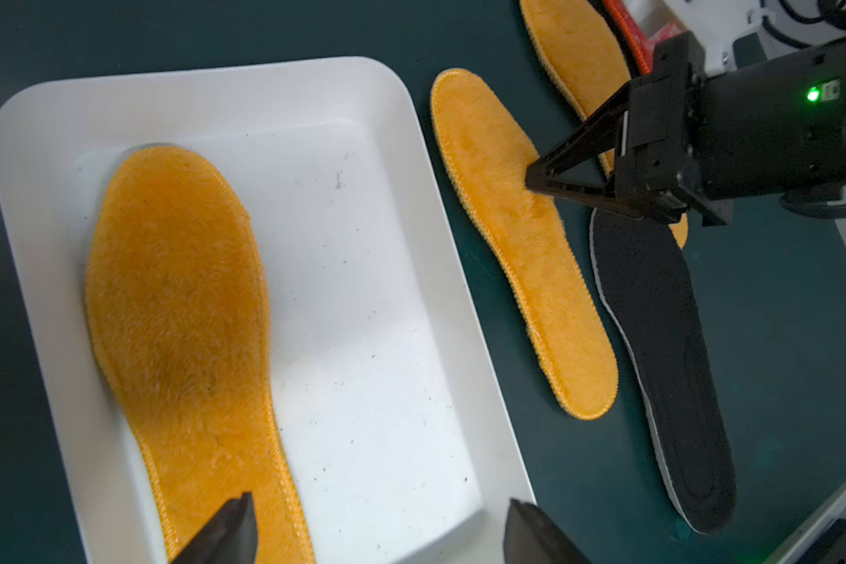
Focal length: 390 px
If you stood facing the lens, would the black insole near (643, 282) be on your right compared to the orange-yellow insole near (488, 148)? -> no
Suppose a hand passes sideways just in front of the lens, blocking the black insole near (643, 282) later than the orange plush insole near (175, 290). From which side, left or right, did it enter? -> left
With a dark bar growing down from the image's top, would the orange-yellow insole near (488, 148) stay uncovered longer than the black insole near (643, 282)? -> no
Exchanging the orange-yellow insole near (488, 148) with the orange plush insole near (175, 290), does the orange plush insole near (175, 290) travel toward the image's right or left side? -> right
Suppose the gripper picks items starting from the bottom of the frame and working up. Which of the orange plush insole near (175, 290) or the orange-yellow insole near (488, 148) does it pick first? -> the orange plush insole
